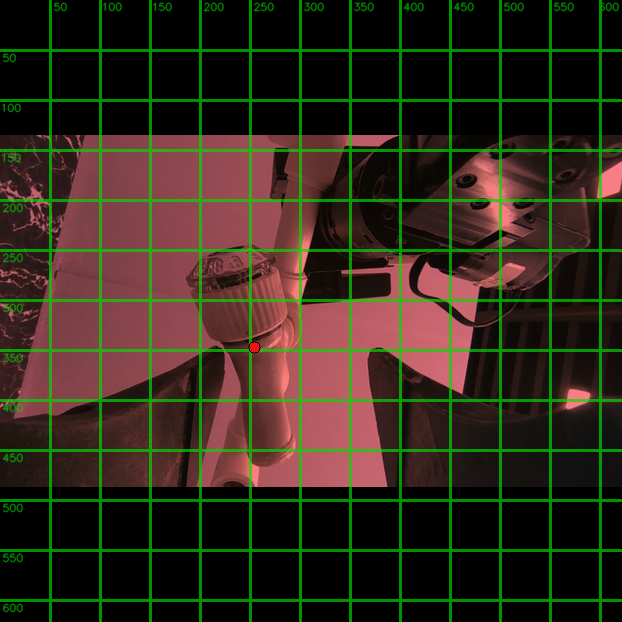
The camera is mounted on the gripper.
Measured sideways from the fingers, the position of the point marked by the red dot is 1.6 cm to the left.
